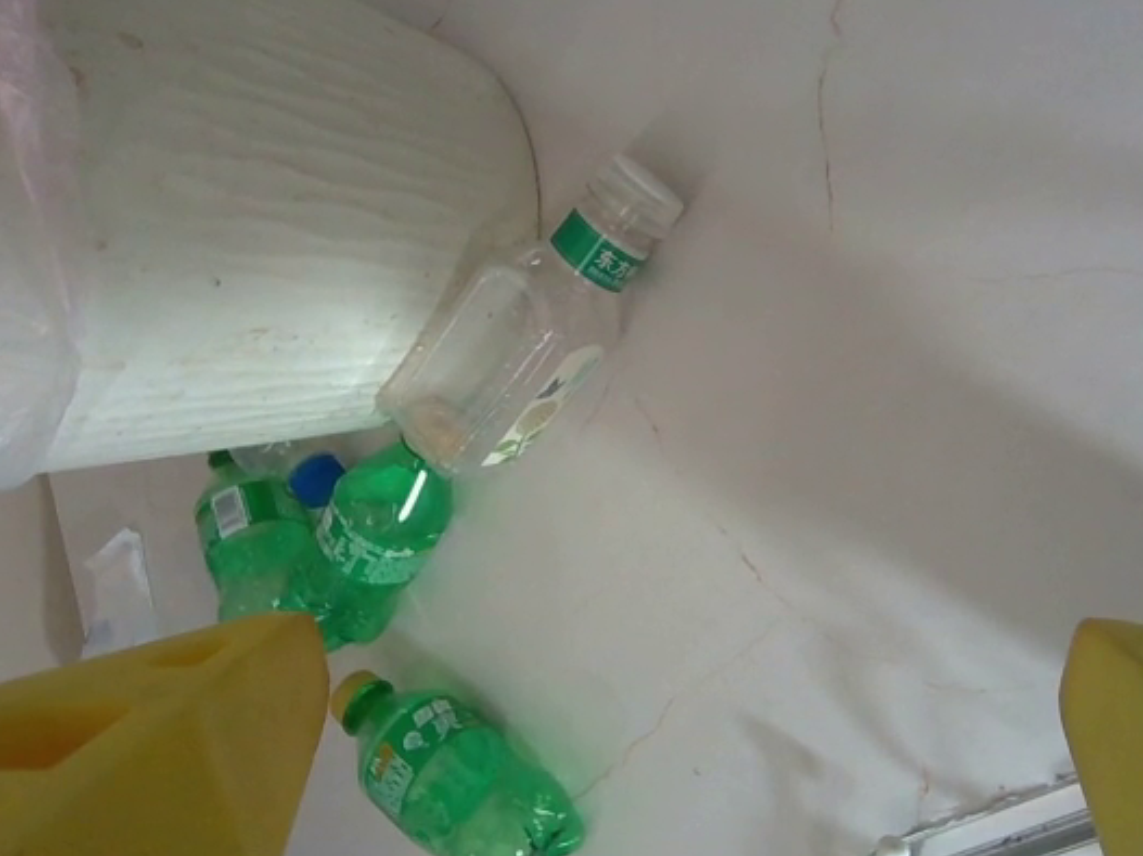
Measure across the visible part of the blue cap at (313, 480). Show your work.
Real span ≈ 3.1 cm
Endpoints: (302, 502), (328, 454)
Span in the image = √((328 - 302)² + (502 - 454)²) = 55 px
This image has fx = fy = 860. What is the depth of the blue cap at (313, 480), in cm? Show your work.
Depth = focal length · real span / span in the image = 860 · 3.1 / 55 = 48.5 cm
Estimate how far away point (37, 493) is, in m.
0.867
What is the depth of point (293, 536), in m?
0.524
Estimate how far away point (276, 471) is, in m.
0.530
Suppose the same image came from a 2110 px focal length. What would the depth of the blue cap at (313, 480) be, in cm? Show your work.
Depth = focal length · real span / span in the image = 2110 · 3.1 / 55 = 118.9 cm
